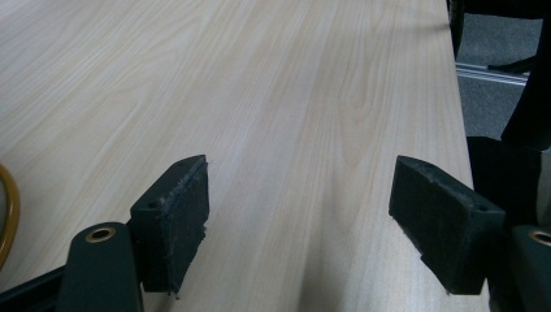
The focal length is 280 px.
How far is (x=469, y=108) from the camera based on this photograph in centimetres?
107.8

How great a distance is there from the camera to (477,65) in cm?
121.9

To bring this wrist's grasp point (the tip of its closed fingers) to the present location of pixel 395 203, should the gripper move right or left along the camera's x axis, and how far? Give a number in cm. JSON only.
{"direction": "right", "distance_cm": 3.3}

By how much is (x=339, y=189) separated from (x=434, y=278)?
63 millimetres

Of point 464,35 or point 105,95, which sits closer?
point 105,95

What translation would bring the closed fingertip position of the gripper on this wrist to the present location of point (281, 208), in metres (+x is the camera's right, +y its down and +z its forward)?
(-0.006, 0.022, 0.045)

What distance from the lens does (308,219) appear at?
154 millimetres

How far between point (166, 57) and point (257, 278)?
20.0 centimetres

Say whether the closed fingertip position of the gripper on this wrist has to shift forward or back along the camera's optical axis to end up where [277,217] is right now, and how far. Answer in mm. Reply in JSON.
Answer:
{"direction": "forward", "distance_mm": 42}

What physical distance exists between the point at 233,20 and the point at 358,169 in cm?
20.0

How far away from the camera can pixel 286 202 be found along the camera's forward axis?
161mm

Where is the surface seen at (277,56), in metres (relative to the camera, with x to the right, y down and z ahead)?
(0.002, -0.085, 0.240)

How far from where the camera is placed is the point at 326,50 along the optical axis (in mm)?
243

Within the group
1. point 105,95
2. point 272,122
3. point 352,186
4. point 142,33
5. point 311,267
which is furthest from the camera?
point 142,33

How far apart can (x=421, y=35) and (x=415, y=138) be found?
0.407ft

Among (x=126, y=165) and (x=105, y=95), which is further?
(x=105, y=95)

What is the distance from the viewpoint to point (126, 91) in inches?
8.70

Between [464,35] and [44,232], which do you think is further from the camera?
[464,35]

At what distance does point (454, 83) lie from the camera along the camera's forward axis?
0.703 feet

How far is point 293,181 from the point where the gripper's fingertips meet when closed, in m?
0.06

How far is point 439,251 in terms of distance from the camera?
0.08 metres

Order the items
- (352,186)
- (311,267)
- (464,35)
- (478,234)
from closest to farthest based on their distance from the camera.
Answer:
(478,234) < (311,267) < (352,186) < (464,35)

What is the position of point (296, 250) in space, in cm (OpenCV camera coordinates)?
(1.1, 4.8, 14.5)

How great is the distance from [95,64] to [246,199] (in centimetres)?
19.2

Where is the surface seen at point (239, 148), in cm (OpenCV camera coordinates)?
(-2.3, -0.5, 18.4)

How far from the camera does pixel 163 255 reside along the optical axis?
71 millimetres

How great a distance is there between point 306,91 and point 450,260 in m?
0.16
